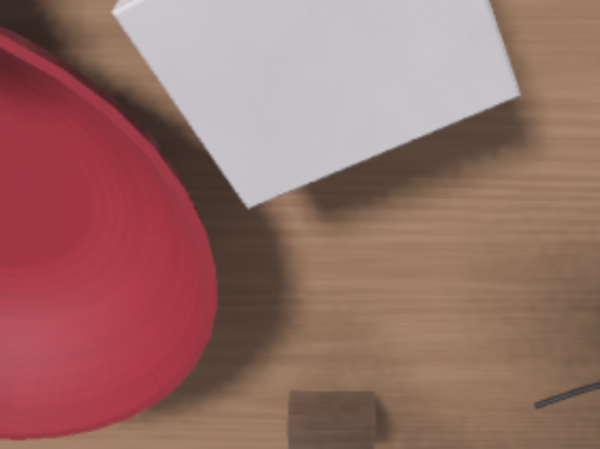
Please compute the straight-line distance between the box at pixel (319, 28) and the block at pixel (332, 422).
17.7 cm.

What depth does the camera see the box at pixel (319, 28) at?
16.6 cm.

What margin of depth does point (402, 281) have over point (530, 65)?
5.2 cm.

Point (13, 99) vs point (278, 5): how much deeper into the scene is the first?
6.1 cm.

